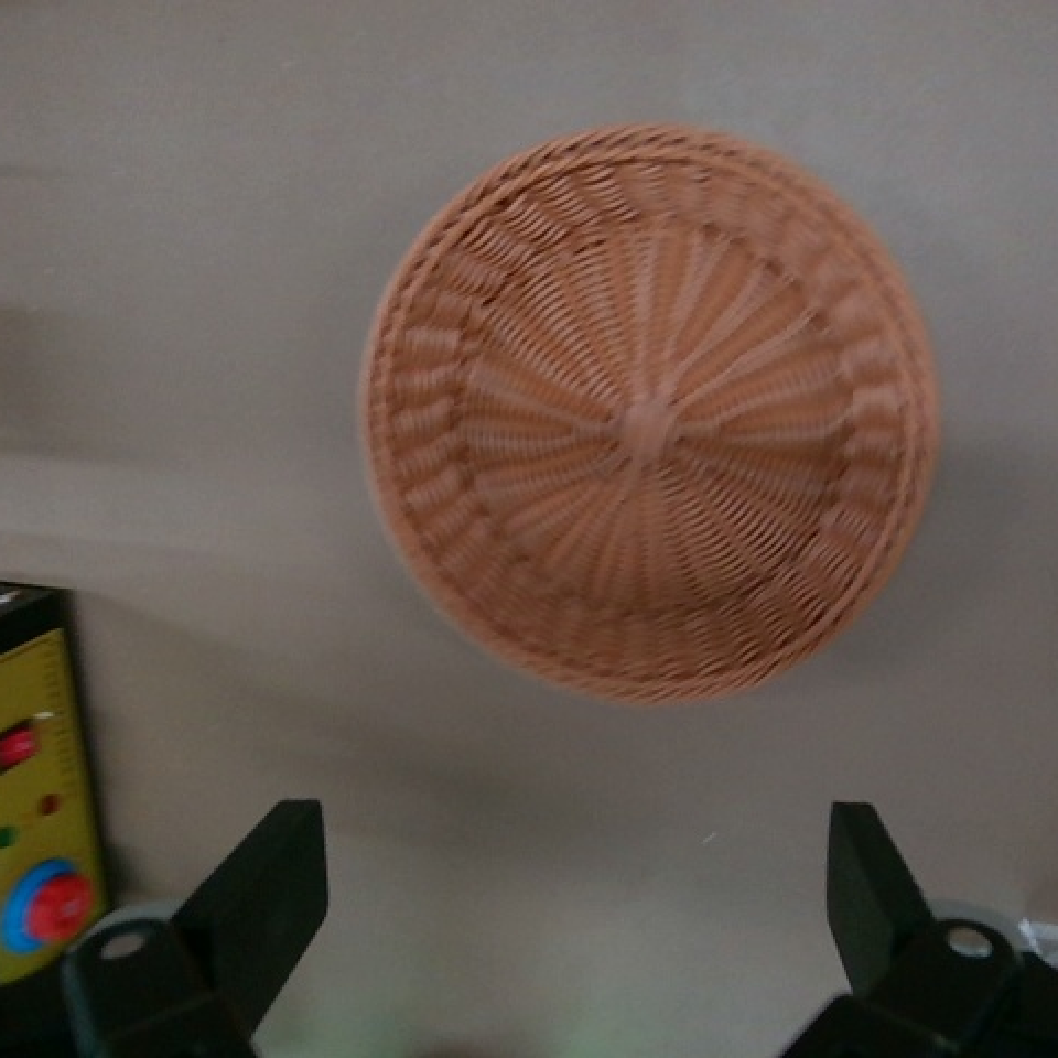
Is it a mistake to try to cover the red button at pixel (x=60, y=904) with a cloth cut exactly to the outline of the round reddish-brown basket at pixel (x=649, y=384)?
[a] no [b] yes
[a]
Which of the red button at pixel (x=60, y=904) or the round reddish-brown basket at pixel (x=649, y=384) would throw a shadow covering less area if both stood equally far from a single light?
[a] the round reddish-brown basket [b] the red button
[b]
